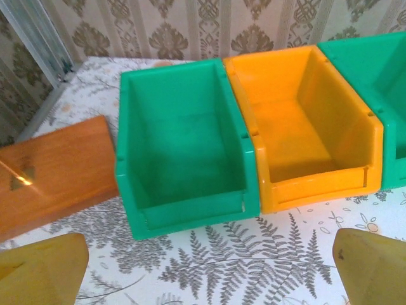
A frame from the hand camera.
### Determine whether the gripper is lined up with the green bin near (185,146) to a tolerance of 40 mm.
no

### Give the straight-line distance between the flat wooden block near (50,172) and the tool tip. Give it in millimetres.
264

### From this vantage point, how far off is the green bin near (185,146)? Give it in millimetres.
318

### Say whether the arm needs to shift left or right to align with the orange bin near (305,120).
right

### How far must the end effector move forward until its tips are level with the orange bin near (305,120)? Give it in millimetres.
248

